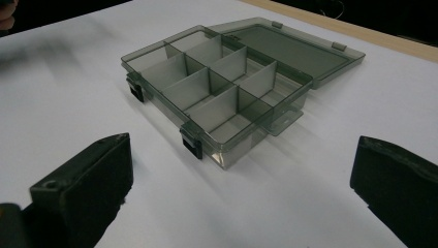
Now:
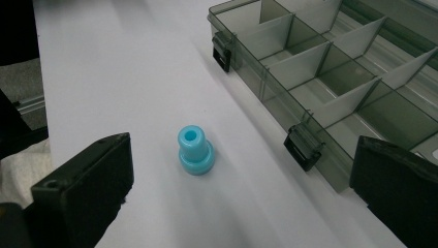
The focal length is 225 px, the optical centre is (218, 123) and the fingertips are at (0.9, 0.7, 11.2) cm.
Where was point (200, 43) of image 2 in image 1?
[122, 85]
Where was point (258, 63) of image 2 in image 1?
[155, 89]
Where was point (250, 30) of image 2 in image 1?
[151, 68]
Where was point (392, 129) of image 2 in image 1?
[262, 120]
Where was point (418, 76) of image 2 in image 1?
[280, 81]
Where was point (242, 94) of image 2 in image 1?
[155, 116]
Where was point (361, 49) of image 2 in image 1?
[241, 69]
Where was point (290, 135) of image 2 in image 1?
[182, 135]
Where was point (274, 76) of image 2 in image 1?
[164, 96]
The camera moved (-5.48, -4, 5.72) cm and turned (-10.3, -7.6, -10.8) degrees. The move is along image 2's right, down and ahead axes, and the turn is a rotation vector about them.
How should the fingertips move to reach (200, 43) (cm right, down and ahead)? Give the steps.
In image 1: (122, 85)
Lens distortion: small
Corrected for the turn = (122, 85) rotated by (10.3, 7.6, 10.8) degrees = (164, 29)
Disparity in x = 164 - 200 = -36 px
Pixels from centre = 164 - 218 = -54 px
Depth = (focal length · move right - pixels from centre · move ahead) / disparity = (225 · (-5.48) - (-54) · 5.72) / (-36) = (-1233 - (-308.88)) / (-36) = -924.12 / (-36) = 25.7 cm
Right of the camera = (x - centre x) · depth / focal length = (200 - 218) · 25.7 / 225 = -2.1 cm
Down from the camera = (y - centre y) · depth / focal length = (43 - 123) · 25.7 / 225 = -9.1 cm
From the fingertips = (right, down, depth) - fingertips = (-2.1, -9.1, 25.7) - (0.9, 0.7, 11.2) = (-3.0, -9.8, 14.5) cm
Would the fingertips close on that exact spot? no
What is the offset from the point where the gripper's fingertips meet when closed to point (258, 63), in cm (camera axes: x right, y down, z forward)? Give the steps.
In image 1: (155, 89)
Lens distortion: small
Corrected for the turn = (155, 89) rotated by (10.3, 7.6, 10.8) degrees = (195, 39)
Disparity in x = 195 - 258 = -63 px
Pixels from centre = 195 - 218 = -23 px
Depth = (focal length · move right - pixels from centre · move ahead) / disparity = (225 · (-5.48) - (-23) · 5.72) / (-63) = (-1233 - (-131.56)) / (-63) = -1101.44 / (-63) = 17.5 cm
Right of the camera = (x - centre x) · depth / focal length = (258 - 218) · 17.5 / 225 = 3.1 cm
Down from the camera = (y - centre y) · depth / focal length = (63 - 123) · 17.5 / 225 = -4.7 cm
From the fingertips = (right, down, depth) - fingertips = (3.1, -4.7, 17.5) - (0.9, 0.7, 11.2) = (2.2, -5.4, 6.3) cm
Would the fingertips close on that exact spot? no
